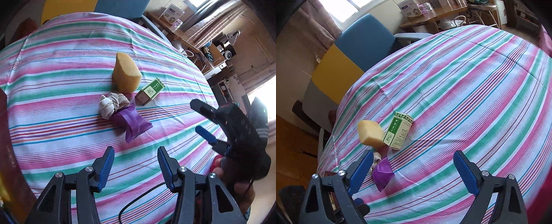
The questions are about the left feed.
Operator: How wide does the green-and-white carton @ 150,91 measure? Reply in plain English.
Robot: To grasp the green-and-white carton @ 150,91, the gripper must open about 3.0 cm.
